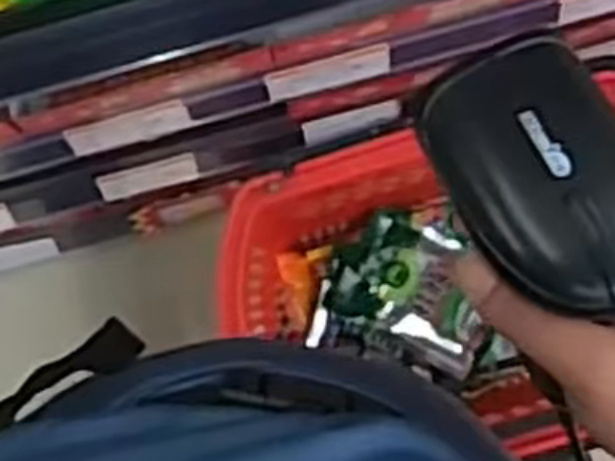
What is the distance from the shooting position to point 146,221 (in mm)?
1339

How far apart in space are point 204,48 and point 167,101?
0.05 meters

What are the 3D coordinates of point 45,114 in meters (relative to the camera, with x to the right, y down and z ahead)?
(-0.194, -0.086, 0.879)

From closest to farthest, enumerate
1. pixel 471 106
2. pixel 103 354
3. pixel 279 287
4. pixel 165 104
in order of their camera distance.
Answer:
pixel 471 106 < pixel 103 354 < pixel 165 104 < pixel 279 287

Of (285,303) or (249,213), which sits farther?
(285,303)

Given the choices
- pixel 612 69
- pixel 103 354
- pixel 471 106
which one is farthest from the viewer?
pixel 612 69

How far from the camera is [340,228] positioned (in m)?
1.21

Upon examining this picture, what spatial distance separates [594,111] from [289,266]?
2.738 ft

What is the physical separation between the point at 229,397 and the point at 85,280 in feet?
3.09

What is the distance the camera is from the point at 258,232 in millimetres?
1183

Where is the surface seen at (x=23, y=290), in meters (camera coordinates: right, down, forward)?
(-0.339, 0.072, 1.410)

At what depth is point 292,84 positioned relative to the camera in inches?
35.66

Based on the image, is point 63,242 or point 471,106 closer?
point 471,106

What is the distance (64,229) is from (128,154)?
0.27 meters

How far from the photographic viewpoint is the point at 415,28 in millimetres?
873

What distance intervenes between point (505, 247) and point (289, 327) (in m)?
0.85

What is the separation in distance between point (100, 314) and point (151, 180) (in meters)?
0.31

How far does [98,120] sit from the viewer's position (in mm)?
893

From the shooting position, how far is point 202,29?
2.635ft

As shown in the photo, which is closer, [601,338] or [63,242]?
[601,338]

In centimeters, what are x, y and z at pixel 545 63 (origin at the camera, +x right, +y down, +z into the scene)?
(8.2, -5.8, 42.4)

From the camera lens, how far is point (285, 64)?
2.910 feet

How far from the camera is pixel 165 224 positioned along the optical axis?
52.56 inches
